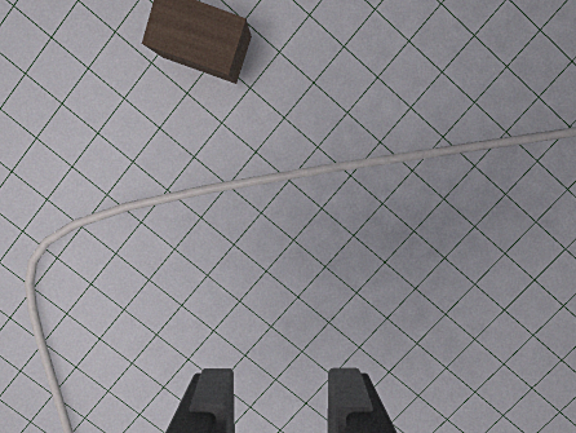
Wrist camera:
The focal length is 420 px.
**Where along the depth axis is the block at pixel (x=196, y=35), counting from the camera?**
It's 14.1 centimetres away.

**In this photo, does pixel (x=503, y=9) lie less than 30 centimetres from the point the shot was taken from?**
yes

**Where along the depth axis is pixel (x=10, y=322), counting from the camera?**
The camera is 18.7 centimetres from pixel (x=10, y=322).

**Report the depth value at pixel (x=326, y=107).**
Looks like 17.1 centimetres.

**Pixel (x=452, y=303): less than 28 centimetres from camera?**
yes

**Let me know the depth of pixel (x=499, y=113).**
Its depth is about 17.3 centimetres.

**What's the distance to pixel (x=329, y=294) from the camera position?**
The depth is 18.6 centimetres.

